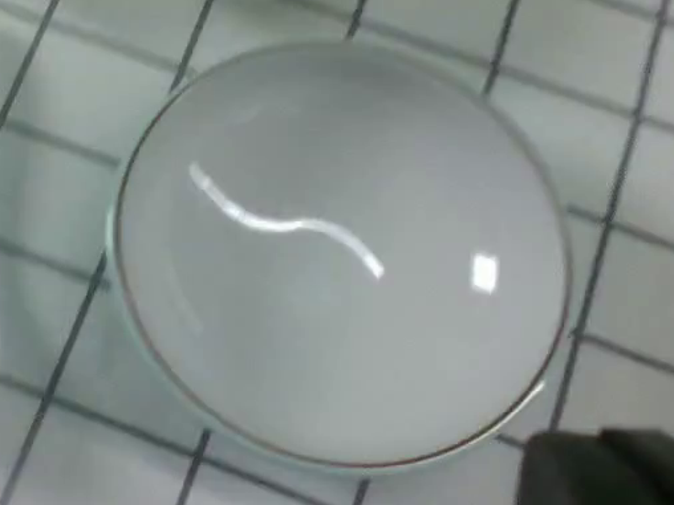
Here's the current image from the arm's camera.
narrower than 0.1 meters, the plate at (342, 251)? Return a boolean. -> False
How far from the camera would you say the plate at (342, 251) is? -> The camera is 0.383 meters from the plate at (342, 251).
